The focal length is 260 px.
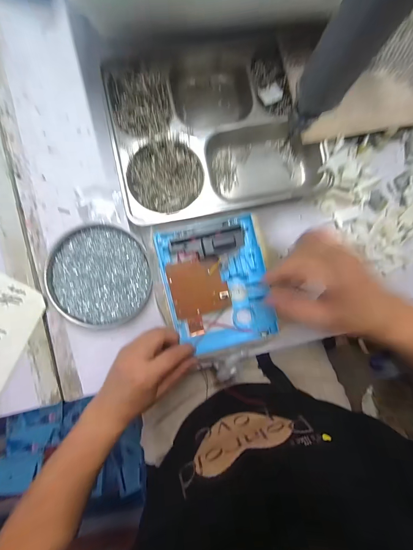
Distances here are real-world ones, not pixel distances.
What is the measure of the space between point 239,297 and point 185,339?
9.2 cm

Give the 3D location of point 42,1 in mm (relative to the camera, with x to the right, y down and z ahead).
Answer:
(-223, -372, 360)

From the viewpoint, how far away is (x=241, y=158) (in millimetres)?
386

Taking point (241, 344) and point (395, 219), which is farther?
point (395, 219)

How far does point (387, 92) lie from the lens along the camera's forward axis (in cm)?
37.4

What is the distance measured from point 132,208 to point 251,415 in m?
0.288

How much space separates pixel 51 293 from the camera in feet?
1.152

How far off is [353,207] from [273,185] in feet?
0.414

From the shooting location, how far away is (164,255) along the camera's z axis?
341 millimetres

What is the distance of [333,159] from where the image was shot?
0.361m

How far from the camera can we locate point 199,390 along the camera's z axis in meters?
0.427

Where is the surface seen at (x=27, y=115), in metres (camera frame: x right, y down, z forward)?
(-0.246, -0.219, 0.363)

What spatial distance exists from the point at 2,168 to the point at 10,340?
9.20 inches

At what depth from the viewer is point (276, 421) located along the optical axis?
0.909 ft

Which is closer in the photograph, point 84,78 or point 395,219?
point 84,78

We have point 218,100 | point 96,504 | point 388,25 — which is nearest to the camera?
point 388,25

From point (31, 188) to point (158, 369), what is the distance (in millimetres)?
303

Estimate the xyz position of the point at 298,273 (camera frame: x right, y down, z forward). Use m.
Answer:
(0.084, -0.001, 0.243)

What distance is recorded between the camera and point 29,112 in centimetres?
36.3

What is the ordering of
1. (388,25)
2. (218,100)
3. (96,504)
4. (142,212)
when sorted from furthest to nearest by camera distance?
1. (96,504)
2. (218,100)
3. (142,212)
4. (388,25)

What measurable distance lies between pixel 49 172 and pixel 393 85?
0.502m

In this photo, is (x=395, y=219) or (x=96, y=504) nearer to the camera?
(x=395, y=219)

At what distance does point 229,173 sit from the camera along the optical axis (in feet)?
1.235
